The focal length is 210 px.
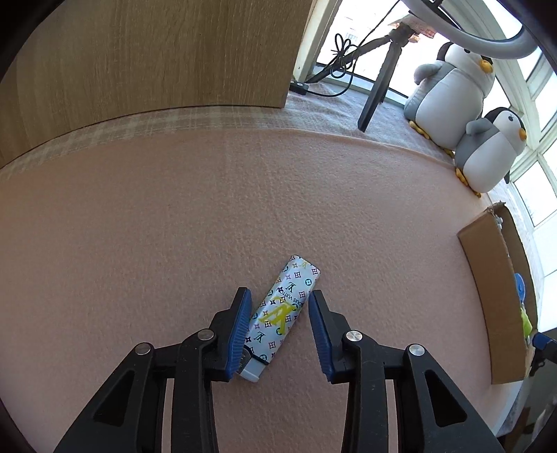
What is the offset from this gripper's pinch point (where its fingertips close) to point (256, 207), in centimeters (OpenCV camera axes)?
(-1.7, -5.7, 2.8)

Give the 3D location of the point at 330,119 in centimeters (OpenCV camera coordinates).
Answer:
(6.8, -15.7, 24.7)

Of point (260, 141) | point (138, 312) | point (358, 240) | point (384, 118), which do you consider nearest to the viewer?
point (138, 312)

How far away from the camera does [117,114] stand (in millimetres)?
165

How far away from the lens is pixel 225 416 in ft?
0.299

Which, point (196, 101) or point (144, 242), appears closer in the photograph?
point (144, 242)

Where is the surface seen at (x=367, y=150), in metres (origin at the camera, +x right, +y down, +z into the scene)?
(0.108, -0.108, 0.233)

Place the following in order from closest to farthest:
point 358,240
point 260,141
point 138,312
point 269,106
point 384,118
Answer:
point 138,312 < point 358,240 < point 260,141 < point 269,106 < point 384,118

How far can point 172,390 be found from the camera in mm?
90

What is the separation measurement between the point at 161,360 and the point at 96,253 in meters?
0.104

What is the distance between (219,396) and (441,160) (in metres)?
0.475

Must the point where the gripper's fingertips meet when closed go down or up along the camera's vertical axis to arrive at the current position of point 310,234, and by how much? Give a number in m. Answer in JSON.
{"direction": "up", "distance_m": 0.037}

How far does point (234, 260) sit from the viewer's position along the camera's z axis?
0.137 meters

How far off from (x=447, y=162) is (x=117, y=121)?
558 mm

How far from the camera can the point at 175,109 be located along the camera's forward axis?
0.193 meters

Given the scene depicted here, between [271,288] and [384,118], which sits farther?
[384,118]

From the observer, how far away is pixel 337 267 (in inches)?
5.99

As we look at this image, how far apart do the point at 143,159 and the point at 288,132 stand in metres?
0.148

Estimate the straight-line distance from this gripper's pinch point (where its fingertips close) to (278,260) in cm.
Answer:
2.4

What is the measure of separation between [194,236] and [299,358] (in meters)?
0.105

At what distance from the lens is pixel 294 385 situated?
0.109m

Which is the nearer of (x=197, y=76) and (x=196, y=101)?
(x=197, y=76)

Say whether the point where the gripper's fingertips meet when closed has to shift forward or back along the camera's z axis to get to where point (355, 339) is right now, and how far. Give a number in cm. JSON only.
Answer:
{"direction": "back", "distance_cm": 5.7}

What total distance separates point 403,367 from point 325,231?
4.61 inches

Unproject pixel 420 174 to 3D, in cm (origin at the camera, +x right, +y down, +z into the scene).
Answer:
(20.1, -9.1, 25.0)

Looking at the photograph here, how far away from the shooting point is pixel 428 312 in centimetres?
15.5

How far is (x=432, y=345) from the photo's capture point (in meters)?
0.141
